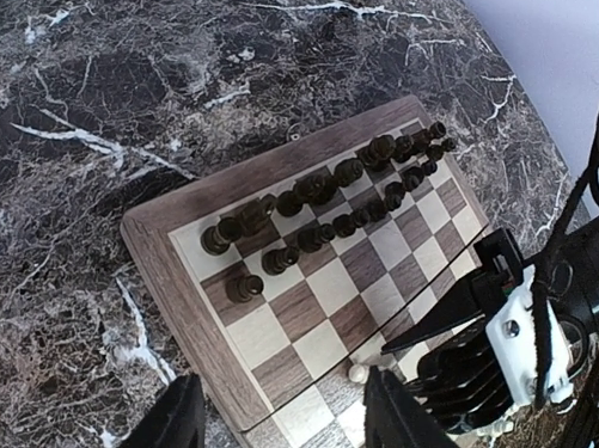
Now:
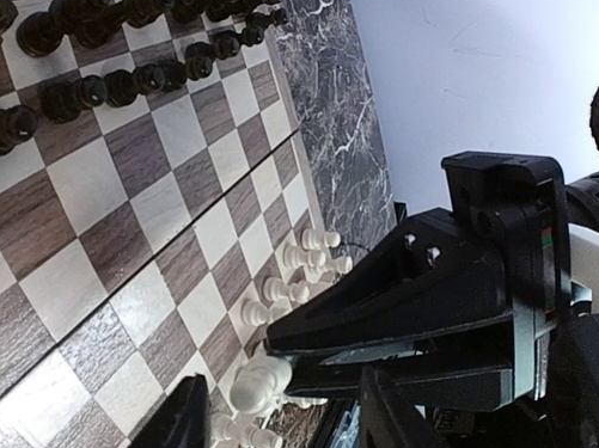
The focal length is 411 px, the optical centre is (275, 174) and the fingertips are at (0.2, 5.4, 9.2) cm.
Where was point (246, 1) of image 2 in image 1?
[416, 146]
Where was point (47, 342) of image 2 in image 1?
[308, 380]
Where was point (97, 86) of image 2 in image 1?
[329, 230]
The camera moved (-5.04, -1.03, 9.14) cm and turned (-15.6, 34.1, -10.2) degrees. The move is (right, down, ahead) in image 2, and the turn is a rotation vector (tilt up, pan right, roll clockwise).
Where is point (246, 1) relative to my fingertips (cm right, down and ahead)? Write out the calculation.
In image 1: (416, 146)
Lens distortion: too large to triangulate
Estimated depth: about 20.8 cm
Right of the camera: about -1.5 cm
Down from the camera: about -9.3 cm
From the fingertips = (right, down, depth) - fingertips = (-1.5, -9.3, 20.8) - (0.2, 5.4, 9.2) = (-1.7, -14.7, 11.6) cm
Between the fingers? no
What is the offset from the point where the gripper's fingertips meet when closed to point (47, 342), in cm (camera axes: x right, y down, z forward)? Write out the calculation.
In image 1: (308, 380)
Lens distortion: significant, but it mostly cancels in the depth
Without the rotation = (308, 380) rotated by (15.6, -34.1, 10.2) degrees = (20, 253)
Parallax in y = 253 - 342 = -89 px
Pixels from centre = 253 - 174 = 79 px
Depth = (focal length * move down - pixels from centre * move ahead) / parallax = (411 * (-1.03) - 79 * 9.14) / (-89) = (-423.33 - 722.06) / (-89) = -1145.39 / (-89) = 12.9 cm
Right of the camera: about -8.6 cm
Down from the camera: about 6.2 cm
From the fingertips = (right, down, depth) - fingertips = (-8.6, 6.2, 12.9) - (0.2, 5.4, 9.2) = (-8.8, 0.8, 3.7) cm
Between the fingers? no
